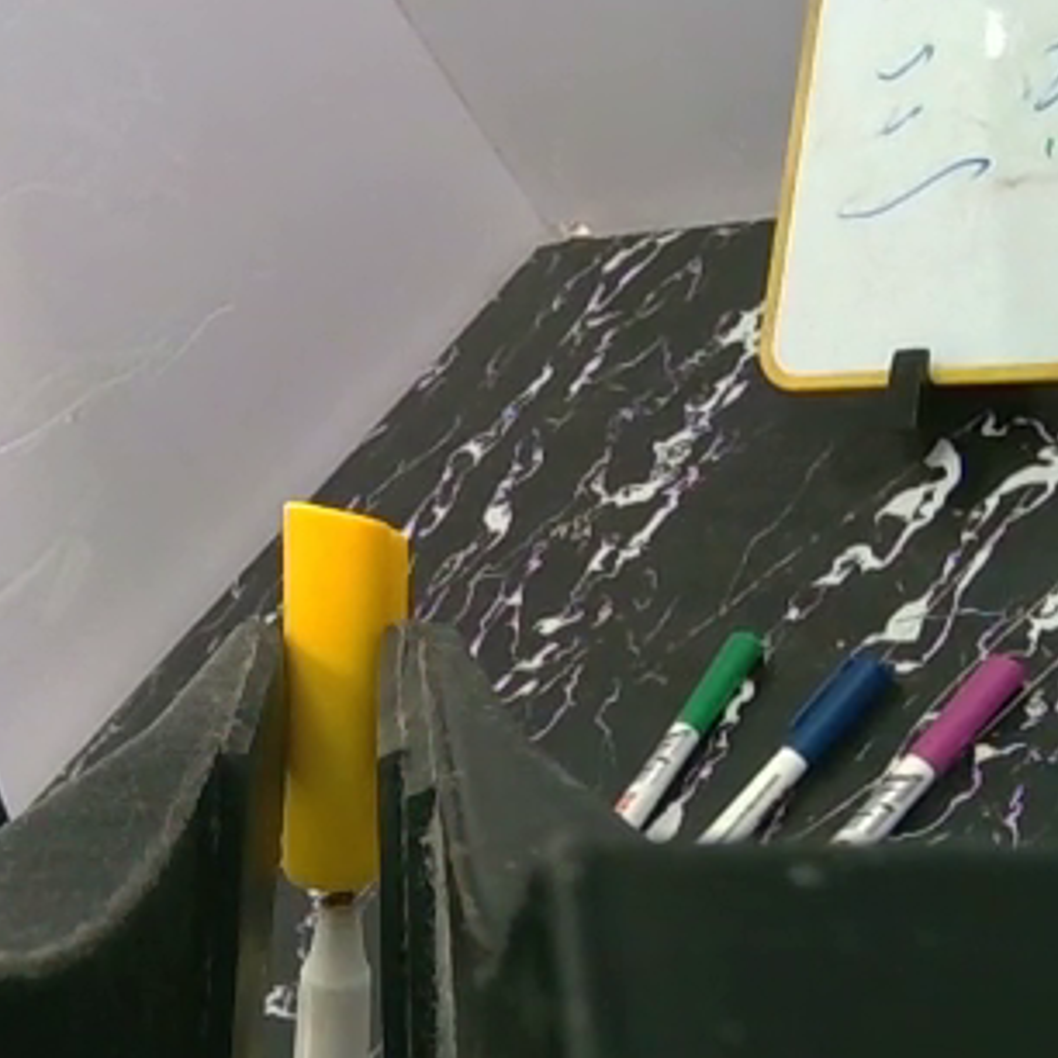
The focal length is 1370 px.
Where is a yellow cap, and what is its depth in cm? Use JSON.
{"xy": [344, 558], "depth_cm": 14.4}
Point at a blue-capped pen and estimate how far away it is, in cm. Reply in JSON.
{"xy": [859, 686], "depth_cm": 43.0}
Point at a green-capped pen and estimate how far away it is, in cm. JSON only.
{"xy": [741, 655], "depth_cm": 47.5}
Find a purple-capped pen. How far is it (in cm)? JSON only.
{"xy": [973, 707], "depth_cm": 40.0}
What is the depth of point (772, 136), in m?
0.728
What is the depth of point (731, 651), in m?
0.477
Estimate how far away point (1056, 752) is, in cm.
38.2
